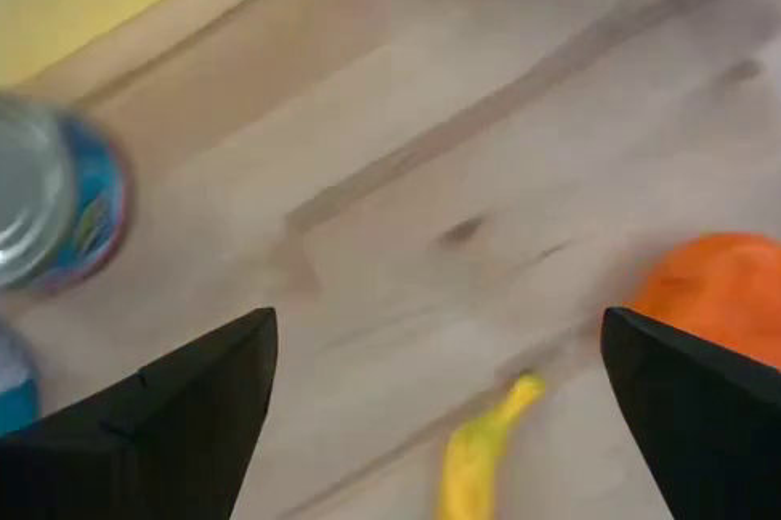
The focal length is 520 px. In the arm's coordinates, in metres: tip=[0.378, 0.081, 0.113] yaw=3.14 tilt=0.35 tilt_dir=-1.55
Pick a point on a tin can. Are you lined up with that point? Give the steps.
Tin can: at (4, 185)
Going straight down, the gripper lands at: (422, 278)
Error right in the picture ≈ -0.162 m
Error up in the picture ≈ 0.040 m
Picture right, in the arm's axes = (cos(yaw), sin(yaw)) = (cos(3.14), sin(3.14)) = (-1.000, 0.002)
Picture up, in the arm's axes = (-sin(yaw), cos(yaw)) = (-0.002, -1.000)
Move = error right * picture right + error up * picture up = -0.162 * (-1.000, 0.002) + 0.040 * (-0.002, -1.000) = (0.162, -0.040) m
New position = tip + move = (0.378, 0.081) + (0.162, -0.040) = (0.540, 0.041) m
Distance to move = sqrt(0.162^2 + (-0.040)^2) = 0.167 m
Lined up (within 0.02 m)? 0.167 >= 0.02, so no
